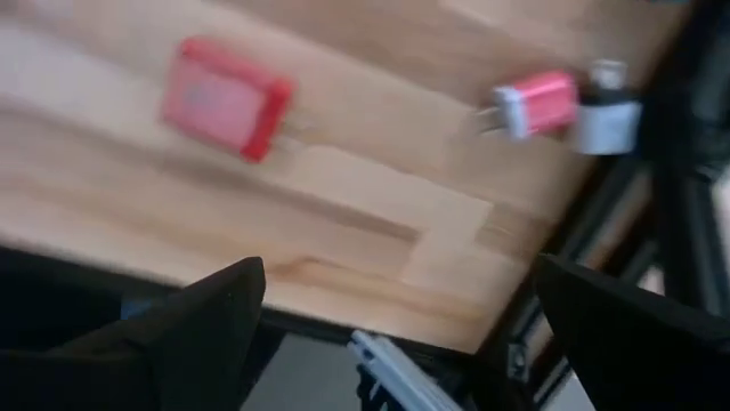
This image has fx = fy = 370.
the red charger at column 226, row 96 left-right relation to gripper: left
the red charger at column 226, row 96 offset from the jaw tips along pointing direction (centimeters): 9.8
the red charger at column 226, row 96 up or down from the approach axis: up
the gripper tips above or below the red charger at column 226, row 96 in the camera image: below
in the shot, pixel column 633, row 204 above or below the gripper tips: above
